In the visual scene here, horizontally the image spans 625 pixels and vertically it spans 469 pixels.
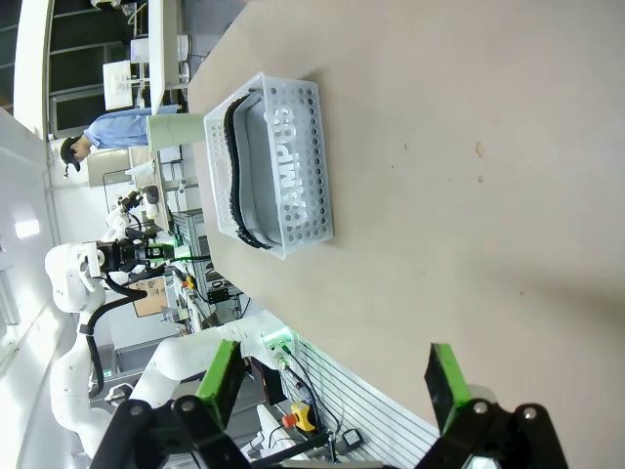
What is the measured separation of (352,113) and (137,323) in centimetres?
551.7

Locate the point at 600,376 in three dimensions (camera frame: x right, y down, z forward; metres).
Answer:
(0.196, 0.092, 0.172)

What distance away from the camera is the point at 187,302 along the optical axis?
2.551 metres

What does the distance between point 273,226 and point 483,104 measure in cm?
27.5

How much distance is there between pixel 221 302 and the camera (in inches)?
94.11

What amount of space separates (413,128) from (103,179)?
515.2cm

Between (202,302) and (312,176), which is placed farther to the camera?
(202,302)

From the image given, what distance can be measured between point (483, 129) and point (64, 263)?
0.884 meters

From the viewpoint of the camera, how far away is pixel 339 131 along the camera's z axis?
1.260 feet

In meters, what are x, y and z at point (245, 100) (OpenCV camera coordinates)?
(-0.080, -0.168, 0.394)

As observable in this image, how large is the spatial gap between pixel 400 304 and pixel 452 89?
0.215 meters

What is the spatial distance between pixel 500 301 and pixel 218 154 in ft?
1.735

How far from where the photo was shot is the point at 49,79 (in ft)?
13.502

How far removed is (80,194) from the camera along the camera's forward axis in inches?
177.66

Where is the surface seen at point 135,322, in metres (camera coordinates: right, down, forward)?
(-2.751, 1.261, 4.907)

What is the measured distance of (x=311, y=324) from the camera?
55.6 centimetres

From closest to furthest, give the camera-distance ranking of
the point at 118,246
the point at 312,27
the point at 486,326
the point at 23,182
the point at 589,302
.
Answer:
the point at 589,302
the point at 486,326
the point at 312,27
the point at 118,246
the point at 23,182

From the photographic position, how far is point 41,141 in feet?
13.490

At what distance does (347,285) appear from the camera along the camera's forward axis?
0.437 metres

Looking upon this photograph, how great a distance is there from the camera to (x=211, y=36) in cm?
273.8

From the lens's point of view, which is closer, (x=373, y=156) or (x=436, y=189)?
(x=436, y=189)

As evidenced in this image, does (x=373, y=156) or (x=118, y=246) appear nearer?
(x=373, y=156)

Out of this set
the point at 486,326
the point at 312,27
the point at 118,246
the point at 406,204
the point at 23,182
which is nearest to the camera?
the point at 486,326
